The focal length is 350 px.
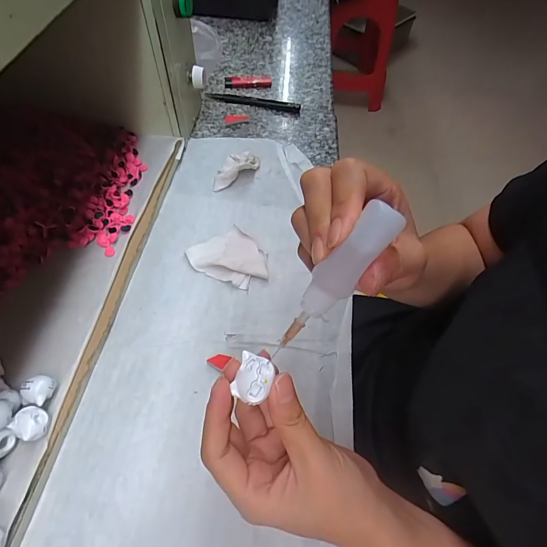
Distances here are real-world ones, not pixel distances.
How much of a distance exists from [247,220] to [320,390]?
20.8 cm

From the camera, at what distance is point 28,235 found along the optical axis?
0.35 m

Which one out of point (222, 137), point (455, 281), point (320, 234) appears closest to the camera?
point (320, 234)

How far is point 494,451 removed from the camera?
0.708ft

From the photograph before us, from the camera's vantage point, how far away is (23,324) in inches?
12.58

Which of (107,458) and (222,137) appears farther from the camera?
(222,137)

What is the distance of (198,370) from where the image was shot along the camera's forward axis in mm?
311

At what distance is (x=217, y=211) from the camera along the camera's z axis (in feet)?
1.39

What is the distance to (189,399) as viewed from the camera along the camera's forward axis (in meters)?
0.30

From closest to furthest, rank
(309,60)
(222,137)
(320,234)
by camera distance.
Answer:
1. (320,234)
2. (222,137)
3. (309,60)

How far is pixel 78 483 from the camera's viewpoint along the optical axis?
0.862ft

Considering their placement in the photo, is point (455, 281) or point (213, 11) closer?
point (455, 281)

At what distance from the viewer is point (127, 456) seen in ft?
0.89

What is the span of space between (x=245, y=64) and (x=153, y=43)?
0.34 metres

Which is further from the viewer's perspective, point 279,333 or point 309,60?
point 309,60

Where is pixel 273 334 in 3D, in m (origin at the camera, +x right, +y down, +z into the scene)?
(0.000, 0.059, 0.332)

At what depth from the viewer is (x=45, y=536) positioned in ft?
0.81

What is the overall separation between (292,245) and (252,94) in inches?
13.42

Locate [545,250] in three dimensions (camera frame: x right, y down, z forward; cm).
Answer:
(18.6, -1.6, 23.7)

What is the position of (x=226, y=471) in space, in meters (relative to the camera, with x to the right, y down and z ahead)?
(-0.024, 0.102, 0.178)

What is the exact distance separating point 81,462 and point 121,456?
1.23 inches

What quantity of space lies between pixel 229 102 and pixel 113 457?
51.9 centimetres

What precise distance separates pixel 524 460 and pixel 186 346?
262 millimetres
